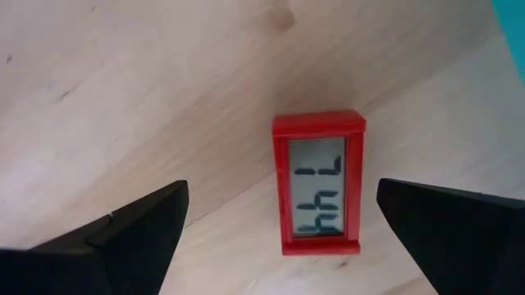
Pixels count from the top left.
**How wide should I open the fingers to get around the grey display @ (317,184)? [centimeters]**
Just about 2.2cm.

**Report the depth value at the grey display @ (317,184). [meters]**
Its depth is about 0.111m.

